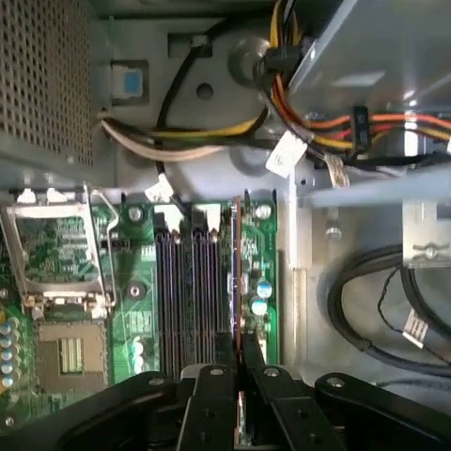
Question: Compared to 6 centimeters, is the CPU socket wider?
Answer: no

